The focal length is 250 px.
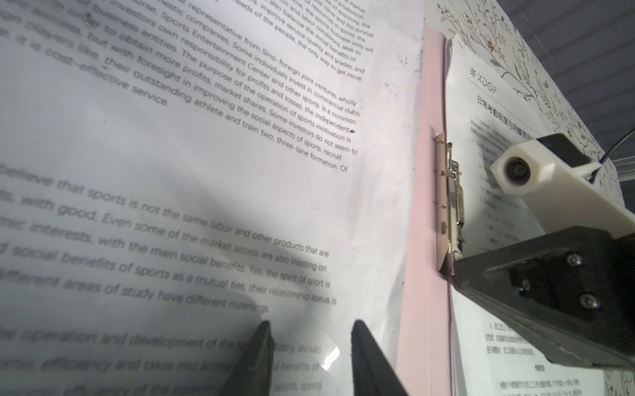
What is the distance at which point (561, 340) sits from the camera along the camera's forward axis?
13.3 cm

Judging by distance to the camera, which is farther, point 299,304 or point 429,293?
point 429,293

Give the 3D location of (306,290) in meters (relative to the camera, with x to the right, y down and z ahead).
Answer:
(-0.005, 0.038, 0.109)

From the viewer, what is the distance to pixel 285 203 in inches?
4.39

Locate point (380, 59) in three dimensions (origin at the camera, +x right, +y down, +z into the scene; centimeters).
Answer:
(4.3, -8.9, 17.2)

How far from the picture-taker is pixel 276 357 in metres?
0.10

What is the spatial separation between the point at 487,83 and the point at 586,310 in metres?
0.21

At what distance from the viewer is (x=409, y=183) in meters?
0.16

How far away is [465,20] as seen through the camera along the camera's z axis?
0.912 feet

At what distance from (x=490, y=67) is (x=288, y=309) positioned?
1.081ft

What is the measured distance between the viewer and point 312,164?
0.12 metres

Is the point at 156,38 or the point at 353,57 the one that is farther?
the point at 353,57

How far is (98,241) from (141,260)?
0.01 meters

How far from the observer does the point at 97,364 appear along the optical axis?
2.74 inches

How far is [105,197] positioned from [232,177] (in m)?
0.04

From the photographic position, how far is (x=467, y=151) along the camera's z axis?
0.664 feet

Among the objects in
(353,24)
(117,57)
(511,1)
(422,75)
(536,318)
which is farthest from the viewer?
(511,1)

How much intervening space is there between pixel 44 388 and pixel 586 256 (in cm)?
23.4

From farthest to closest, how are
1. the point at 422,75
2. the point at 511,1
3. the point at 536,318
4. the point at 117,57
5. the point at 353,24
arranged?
1. the point at 511,1
2. the point at 422,75
3. the point at 353,24
4. the point at 536,318
5. the point at 117,57

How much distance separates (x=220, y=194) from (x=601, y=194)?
22.3 centimetres

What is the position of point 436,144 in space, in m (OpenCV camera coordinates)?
(0.088, -0.038, 0.187)

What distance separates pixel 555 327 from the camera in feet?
0.43
